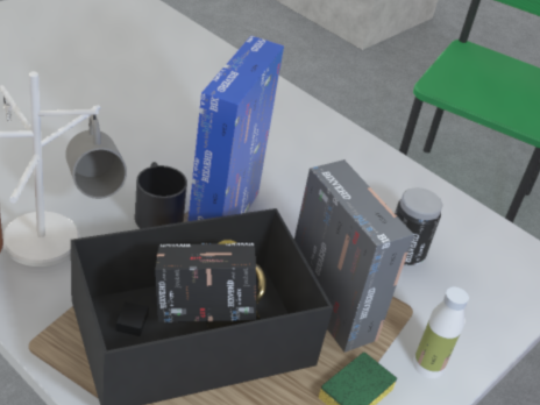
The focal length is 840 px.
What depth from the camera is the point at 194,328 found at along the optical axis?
118.0cm

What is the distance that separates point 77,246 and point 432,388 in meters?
0.526

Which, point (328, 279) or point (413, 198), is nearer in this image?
point (328, 279)

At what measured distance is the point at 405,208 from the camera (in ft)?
4.228

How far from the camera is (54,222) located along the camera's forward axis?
1.289 metres

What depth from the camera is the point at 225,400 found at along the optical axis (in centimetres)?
109.9

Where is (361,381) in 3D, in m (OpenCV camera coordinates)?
(0.122, 0.239, 1.122)

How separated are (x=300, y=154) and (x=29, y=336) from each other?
61.9cm

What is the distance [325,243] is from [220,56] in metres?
0.720

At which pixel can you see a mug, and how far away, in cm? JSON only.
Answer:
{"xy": [96, 165], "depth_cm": 132.6}

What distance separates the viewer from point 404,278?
1.326 m

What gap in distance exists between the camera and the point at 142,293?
1.216m

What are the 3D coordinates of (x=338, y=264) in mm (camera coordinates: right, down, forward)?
(93, 85, 1148)

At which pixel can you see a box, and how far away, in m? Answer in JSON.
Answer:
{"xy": [206, 282], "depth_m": 1.067}

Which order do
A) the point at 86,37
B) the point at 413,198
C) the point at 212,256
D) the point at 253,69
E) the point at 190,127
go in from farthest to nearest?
the point at 86,37, the point at 190,127, the point at 413,198, the point at 253,69, the point at 212,256

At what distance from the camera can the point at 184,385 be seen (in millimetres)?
1080

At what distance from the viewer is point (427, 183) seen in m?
1.524

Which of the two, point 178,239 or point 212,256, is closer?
point 212,256

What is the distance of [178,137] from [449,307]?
2.089 feet
